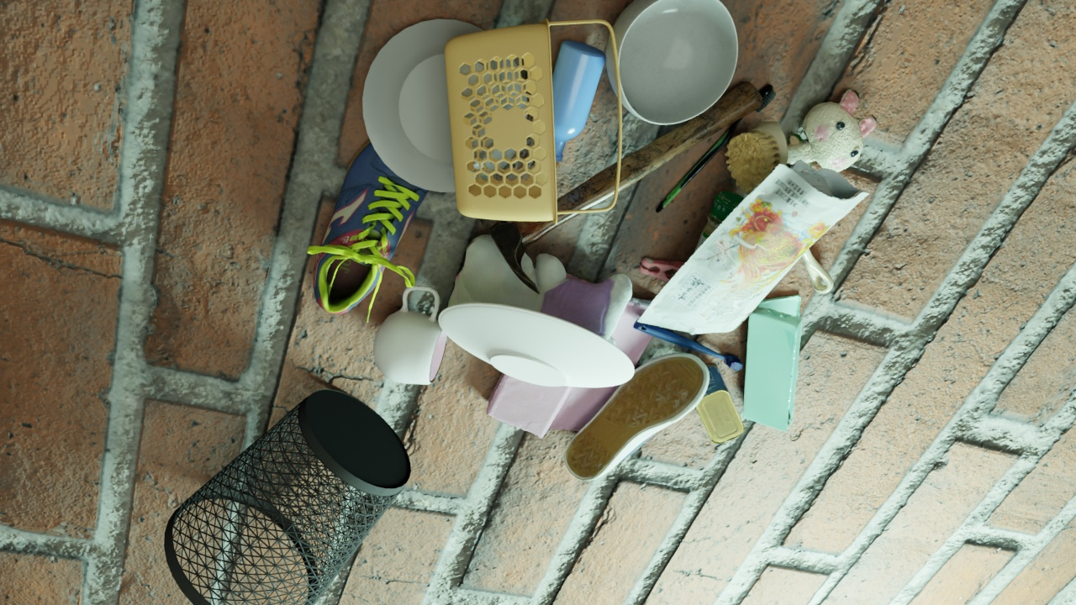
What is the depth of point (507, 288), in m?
0.855
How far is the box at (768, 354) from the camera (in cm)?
105.1
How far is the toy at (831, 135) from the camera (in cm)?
87.4
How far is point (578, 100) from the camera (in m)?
0.793
